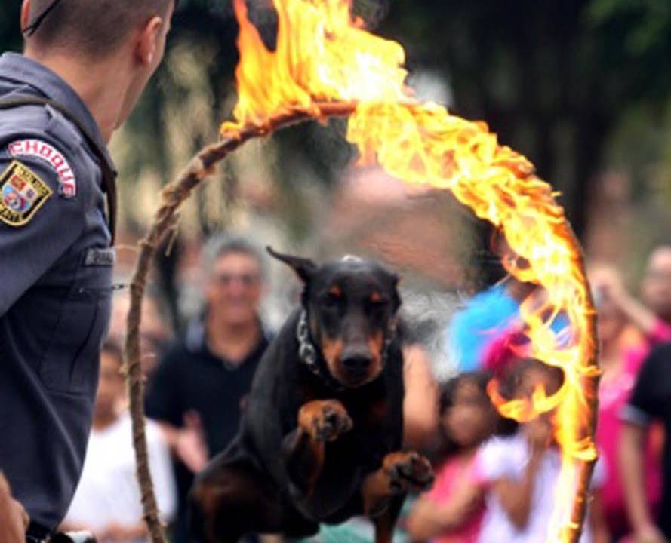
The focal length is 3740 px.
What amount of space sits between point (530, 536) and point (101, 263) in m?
3.52

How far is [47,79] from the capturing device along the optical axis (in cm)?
693

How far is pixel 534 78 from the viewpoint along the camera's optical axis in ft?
92.7

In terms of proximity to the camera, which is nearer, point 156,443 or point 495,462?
point 495,462

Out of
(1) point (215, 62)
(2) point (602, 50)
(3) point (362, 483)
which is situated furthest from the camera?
(2) point (602, 50)

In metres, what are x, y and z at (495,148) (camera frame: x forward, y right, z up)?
(8.53, 0.37, 0.28)

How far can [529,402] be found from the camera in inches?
347

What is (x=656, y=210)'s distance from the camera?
64.8 metres

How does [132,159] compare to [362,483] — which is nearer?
[362,483]

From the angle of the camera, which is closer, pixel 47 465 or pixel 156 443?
pixel 47 465

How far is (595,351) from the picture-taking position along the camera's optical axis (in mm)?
8372

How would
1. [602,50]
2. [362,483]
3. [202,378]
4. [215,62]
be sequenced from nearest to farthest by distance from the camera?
[362,483]
[202,378]
[215,62]
[602,50]

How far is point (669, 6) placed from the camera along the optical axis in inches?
944

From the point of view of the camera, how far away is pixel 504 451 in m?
9.12

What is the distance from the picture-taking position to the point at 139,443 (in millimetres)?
8821

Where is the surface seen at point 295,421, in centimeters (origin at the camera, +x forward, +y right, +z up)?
(878, -9, -35)

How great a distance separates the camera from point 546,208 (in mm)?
8372

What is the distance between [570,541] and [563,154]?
22186mm

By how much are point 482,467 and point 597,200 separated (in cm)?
2801

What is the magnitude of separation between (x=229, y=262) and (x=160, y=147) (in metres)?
10.9

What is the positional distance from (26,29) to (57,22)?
0.43ft

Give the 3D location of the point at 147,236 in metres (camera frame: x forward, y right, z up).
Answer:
(8.81, -0.44, 0.08)

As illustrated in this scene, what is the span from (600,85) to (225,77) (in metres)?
6.22
